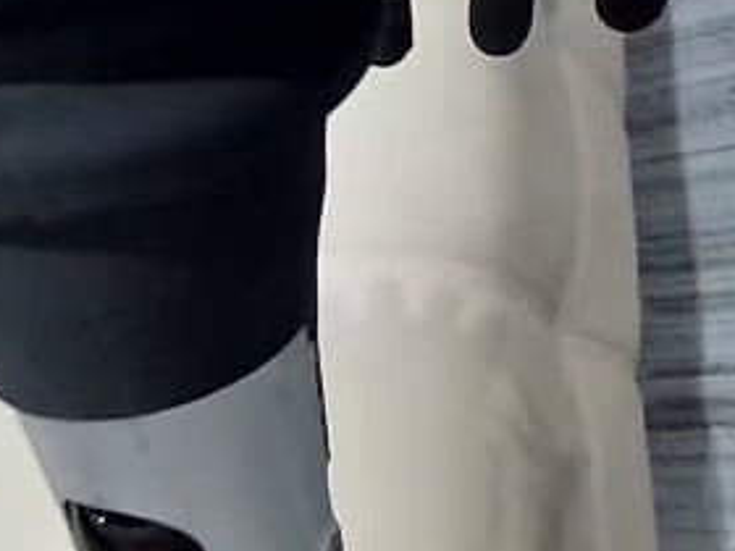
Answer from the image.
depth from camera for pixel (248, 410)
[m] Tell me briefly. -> 0.070 metres, roughly.
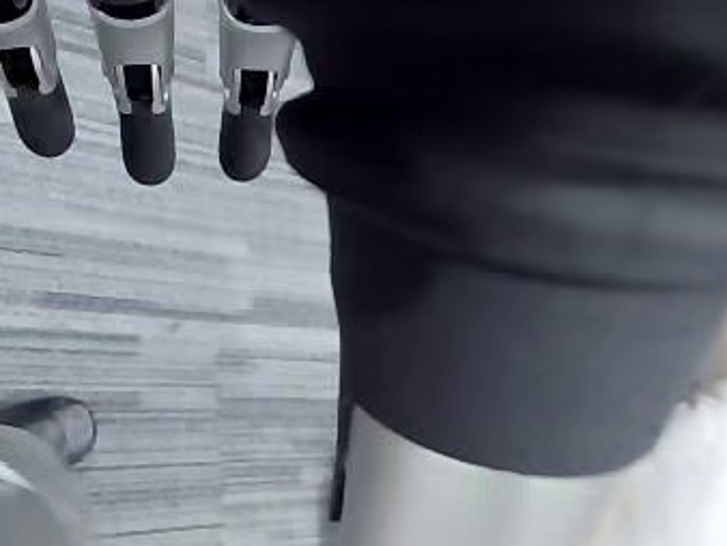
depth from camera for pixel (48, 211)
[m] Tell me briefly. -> 0.564 metres, roughly.
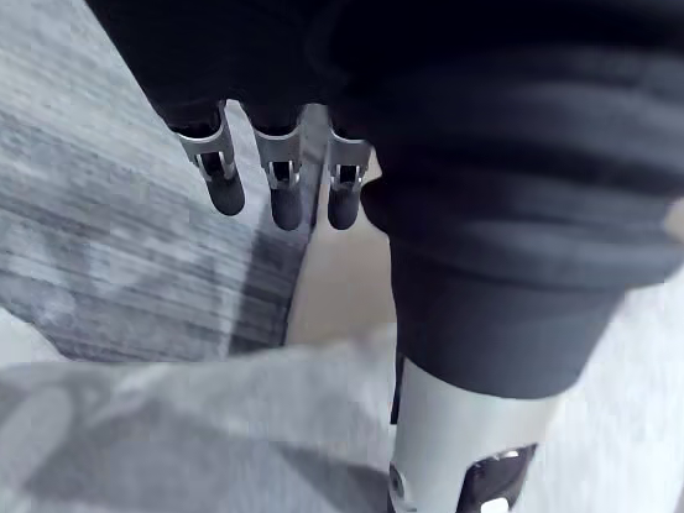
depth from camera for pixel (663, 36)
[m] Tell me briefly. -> 0.043 metres, roughly.
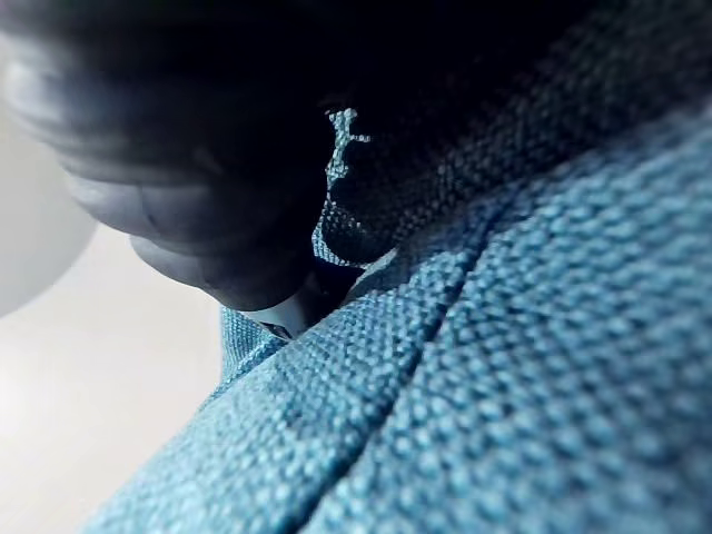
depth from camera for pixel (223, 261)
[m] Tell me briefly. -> 0.066 metres, roughly.
